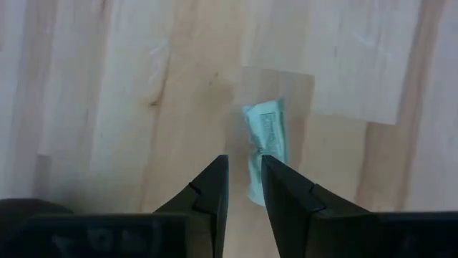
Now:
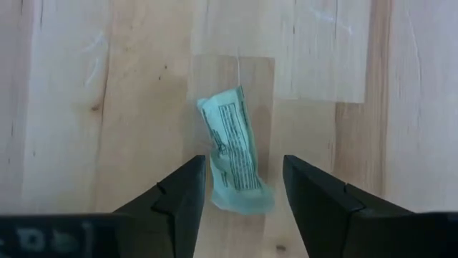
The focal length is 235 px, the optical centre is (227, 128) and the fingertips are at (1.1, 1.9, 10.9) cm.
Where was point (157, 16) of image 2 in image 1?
[213, 29]
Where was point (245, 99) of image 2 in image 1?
[284, 111]
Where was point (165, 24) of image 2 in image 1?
[219, 37]
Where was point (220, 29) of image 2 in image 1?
[268, 46]
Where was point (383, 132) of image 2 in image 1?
[411, 154]
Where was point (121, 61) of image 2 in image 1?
[179, 66]
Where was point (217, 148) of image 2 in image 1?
[256, 151]
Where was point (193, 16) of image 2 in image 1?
[245, 32]
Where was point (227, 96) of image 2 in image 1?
[269, 106]
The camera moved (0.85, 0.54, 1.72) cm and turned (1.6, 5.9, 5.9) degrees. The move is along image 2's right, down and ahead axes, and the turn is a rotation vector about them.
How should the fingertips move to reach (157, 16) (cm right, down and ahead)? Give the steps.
Match in image 1: (213, 29)
Lens distortion: small
With the camera's turn undone = (213, 29) rotated by (-1.6, -5.9, -5.9) degrees = (179, 39)
Shift in y = 39 - 16 = 23 px
Pixels from centre = 39 - 128 = -89 px
Depth = (focal length · move down - pixels from centre · move ahead) / shift = (235 · 0.54 - (-89) · 1.72) / 23 = (126.9 - (-153.08)) / 23 = 279.98 / 23 = 12.2 cm
Right of the camera = (x - centre x) · depth / focal length = (157 - 227) · 12.2 / 235 = -3.6 cm
Down from the camera = (y - centre y) · depth / focal length = (16 - 128) · 12.2 / 235 = -5.8 cm
From the fingertips = (right, down, depth) - fingertips = (-3.6, -5.8, 12.2) - (1.1, 1.9, 10.9) = (-4.7, -7.7, 1.3) cm
Would closing now pinch that exact spot? no
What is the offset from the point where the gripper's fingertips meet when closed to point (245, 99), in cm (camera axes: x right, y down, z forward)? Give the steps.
Match in image 1: (284, 111)
Lens distortion: small
With the camera's turn undone = (284, 111) rotated by (-1.6, -5.9, -5.9) degrees = (257, 113)
Shift in y = 113 - 99 = 14 px
Pixels from centre = 113 - 128 = -15 px
Depth = (focal length · move down - pixels from centre · move ahead) / shift = (235 · 0.54 - (-15) · 1.72) / 14 = (126.9 - (-25.8)) / 14 = 152.7 / 14 = 10.9 cm
Right of the camera = (x - centre x) · depth / focal length = (245 - 227) · 10.9 / 235 = 0.8 cm
Down from the camera = (y - centre y) · depth / focal length = (99 - 128) · 10.9 / 235 = -1.3 cm
From the fingertips = (right, down, depth) - fingertips = (0.8, -1.3, 10.9) - (1.1, 1.9, 10.9) = (-0.3, -3.2, 0.0) cm
Would closing now pinch that exact spot? no
